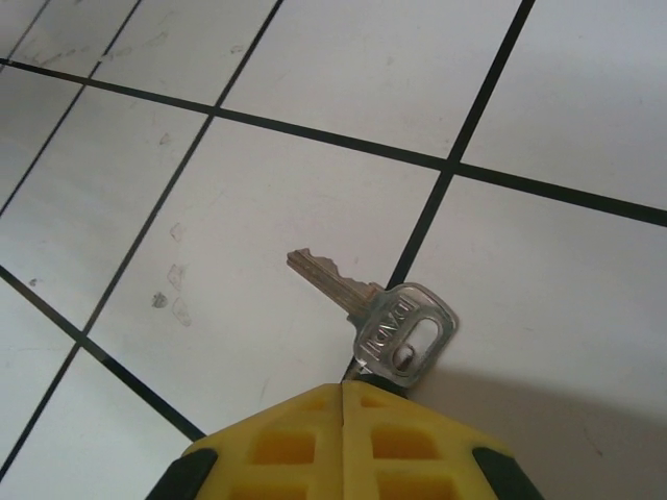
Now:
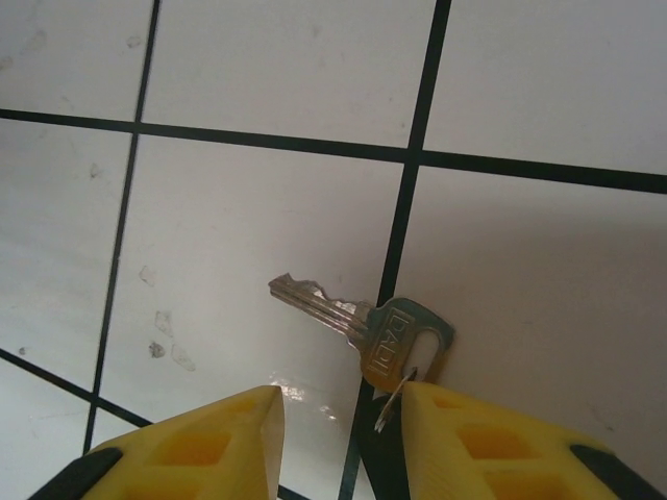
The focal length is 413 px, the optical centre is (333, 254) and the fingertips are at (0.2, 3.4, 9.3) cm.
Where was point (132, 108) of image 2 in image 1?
[216, 96]
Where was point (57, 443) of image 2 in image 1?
[28, 376]
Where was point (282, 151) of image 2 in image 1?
[335, 147]
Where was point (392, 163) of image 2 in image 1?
[430, 169]
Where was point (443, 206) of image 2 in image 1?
[468, 211]
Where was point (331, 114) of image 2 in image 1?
[386, 123]
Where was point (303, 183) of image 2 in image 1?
[345, 175]
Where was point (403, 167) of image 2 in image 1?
[439, 174]
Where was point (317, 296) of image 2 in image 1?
[330, 272]
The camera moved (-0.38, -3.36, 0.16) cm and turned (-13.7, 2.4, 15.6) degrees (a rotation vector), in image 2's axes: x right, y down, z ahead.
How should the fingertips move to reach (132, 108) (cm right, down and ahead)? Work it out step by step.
In image 1: (216, 96)
Lens distortion: small
Corrected for the turn = (216, 96) rotated by (13.7, -2.4, -15.6) degrees = (123, 14)
Disparity in y = 14 - 108 = -94 px
Pixels from centre = 14 - 254 = -240 px
Depth = (focal length * move down - pixels from centre * move ahead) / disparity = (413 * (-3.36) - (-240) * 0.16) / (-94) = (-1387.68 - (-38.4)) / (-94) = -1349.28 / (-94) = 14.4 cm
Right of the camera = (x - centre x) * depth / focal length = (132 - 333) * 14.4 / 413 = -7.0 cm
Down from the camera = (y - centre y) * depth / focal length = (108 - 254) * 14.4 / 413 = -5.1 cm
Offset = (right, down, depth) - fingertips = (-7.0, -5.1, 14.4) - (0.2, 3.4, 9.3) = (-7.2, -8.5, 5.1) cm
Between the fingers? no
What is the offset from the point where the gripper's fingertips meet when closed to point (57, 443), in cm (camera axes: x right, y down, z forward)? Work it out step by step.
In image 1: (28, 376)
Lens distortion: small
Corrected for the turn = (28, 376) rotated by (13.7, -2.4, -15.6) degrees = (51, 353)
Disparity in y = 353 - 443 = -90 px
Pixels from centre = 353 - 254 = 99 px
Depth = (focal length * move down - pixels from centre * move ahead) / disparity = (413 * (-3.36) - 99 * 0.16) / (-90) = (-1387.68 - 15.84) / (-90) = -1403.52 / (-90) = 15.6 cm
Right of the camera ≈ -10.5 cm
Down from the camera ≈ 7.3 cm
Offset = (right, down, depth) - fingertips = (-10.5, 7.3, 15.6) - (0.2, 3.4, 9.3) = (-10.7, 3.9, 6.3) cm
Between the fingers? no
